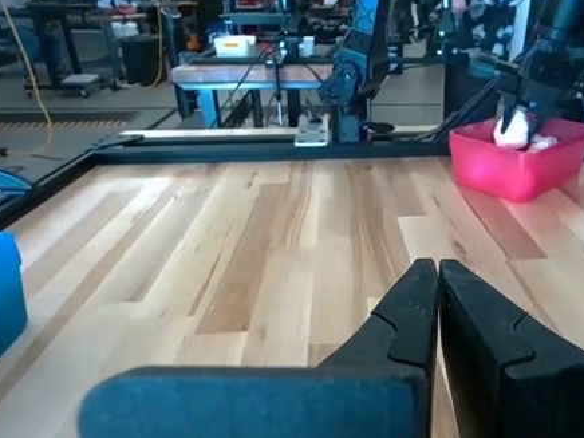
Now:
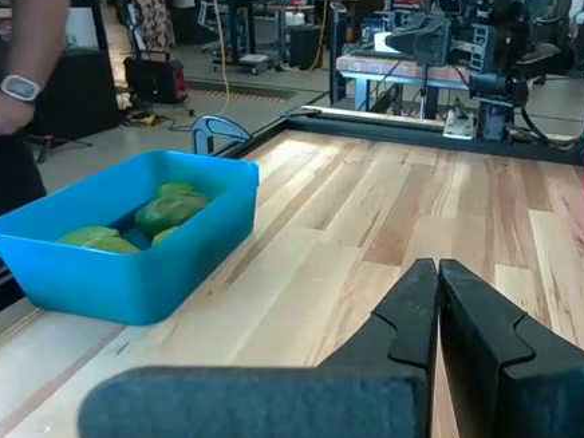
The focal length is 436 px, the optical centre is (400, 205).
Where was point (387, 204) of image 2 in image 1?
[230, 243]
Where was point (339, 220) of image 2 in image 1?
[164, 280]
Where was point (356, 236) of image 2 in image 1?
[188, 299]
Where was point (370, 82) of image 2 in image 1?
[217, 92]
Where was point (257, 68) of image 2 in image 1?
[87, 90]
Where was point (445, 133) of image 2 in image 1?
[296, 142]
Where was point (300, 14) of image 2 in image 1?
[131, 23]
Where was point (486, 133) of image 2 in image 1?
[342, 135]
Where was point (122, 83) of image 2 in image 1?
out of view
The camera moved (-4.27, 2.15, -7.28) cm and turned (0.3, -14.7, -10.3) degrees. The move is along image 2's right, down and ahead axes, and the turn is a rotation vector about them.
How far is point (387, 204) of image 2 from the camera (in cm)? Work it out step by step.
Same point in image 1: (230, 243)
Lens distortion: small
Without the rotation = (230, 243) rotated by (-0.3, 14.7, 10.3) degrees = (345, 223)
Disparity in x = 345 - 387 = -42 px
Pixels from centre = 345 - 400 = -55 px
Depth = (focal length · move right - pixels from centre · move ahead) / disparity = (436 · (-4.27) - (-55) · (-7.28)) / (-42) = (-1861.72 - 400.4) / (-42) = -2262.12 / (-42) = 53.9 cm
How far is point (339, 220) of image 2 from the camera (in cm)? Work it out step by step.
Same point in image 1: (164, 280)
Lens distortion: small
Without the rotation = (164, 280) rotated by (-0.3, 14.7, 10.3) degrees = (284, 245)
Disparity in x = 284 - 339 = -55 px
Pixels from centre = 284 - 400 = -116 px
Depth = (focal length · move right - pixels from centre · move ahead) / disparity = (436 · (-4.27) - (-116) · (-7.28)) / (-55) = (-1861.72 - 844.48) / (-55) = -2706.2 / (-55) = 49.2 cm
